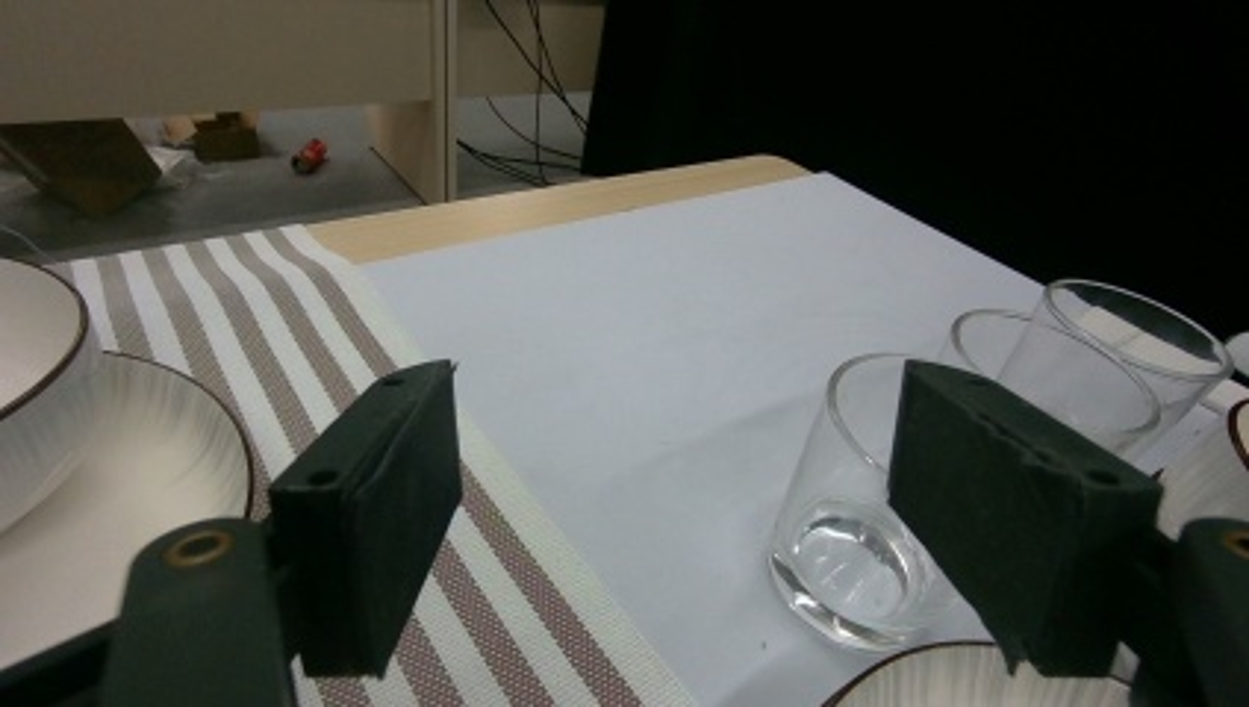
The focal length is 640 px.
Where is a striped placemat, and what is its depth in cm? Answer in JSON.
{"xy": [245, 307], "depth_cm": 32.2}
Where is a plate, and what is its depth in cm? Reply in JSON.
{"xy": [163, 475], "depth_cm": 23.3}
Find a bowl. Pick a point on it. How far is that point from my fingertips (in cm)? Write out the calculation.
Where the fingertips would meet: pixel (676, 396), depth ≈ 11.4 cm
Bowl: pixel (45, 384), depth ≈ 17.5 cm
Ahead = object depth − fingertip depth = 17.5 − 11.4 = 6.1 cm
Right of the fingertips ≈ -16.9 cm
Down from the fingertips ≈ 0.1 cm
Distance = √(ahead² + right² + down²) = √(6.1² + (-16.9)² + 0.1²) = 18.0 cm
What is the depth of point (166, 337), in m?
0.30
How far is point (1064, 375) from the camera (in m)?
0.27
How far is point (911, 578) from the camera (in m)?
0.20
